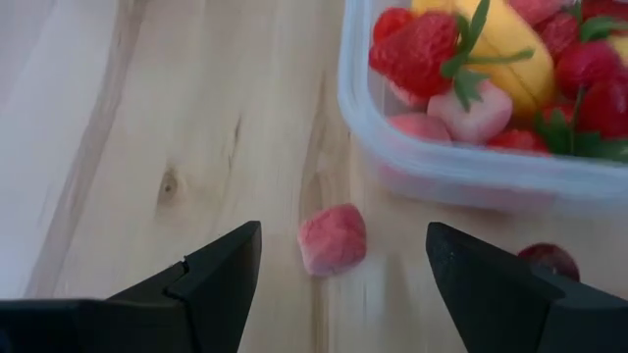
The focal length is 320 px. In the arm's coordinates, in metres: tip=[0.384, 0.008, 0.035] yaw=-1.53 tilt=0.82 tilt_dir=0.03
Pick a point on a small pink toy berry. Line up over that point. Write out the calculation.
Small pink toy berry: at (332, 238)
Spot straight below the gripper: (343, 242)
Error right in the image ≈ -0.004 m
Error up in the image ≈ 0.001 m
Image right, in the arm's axes = (cos(yaw), sin(yaw)) = (cos(-1.53), sin(-1.53)) = (0.041, -0.999)
Image up, in the arm's axes = (-sin(yaw), cos(yaw)) = (0.999, 0.041)
Move = error right · image right + error up · image up = -0.004 · (0.041, -0.999) + 0.001 · (0.999, 0.041) = (0.001, 0.004) m
Goal = tip + move = (0.384, 0.008) + (0.001, 0.004) = (0.385, 0.012) m
Distance to move = √(0.001² + 0.004²) = 0.004 m
Lined up to begin with (within 0.02 m)? 0.004 < 0.02, so yes
